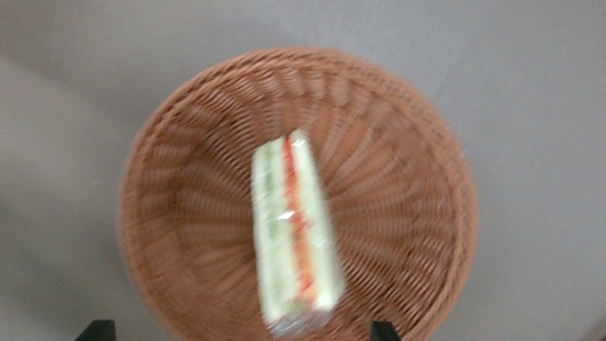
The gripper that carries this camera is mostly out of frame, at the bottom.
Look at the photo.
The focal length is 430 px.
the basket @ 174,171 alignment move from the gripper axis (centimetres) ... 7.9 to the left; 3.0 up
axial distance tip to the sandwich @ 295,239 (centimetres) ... 14.0
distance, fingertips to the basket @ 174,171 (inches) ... 9.7
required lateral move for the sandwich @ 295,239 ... right
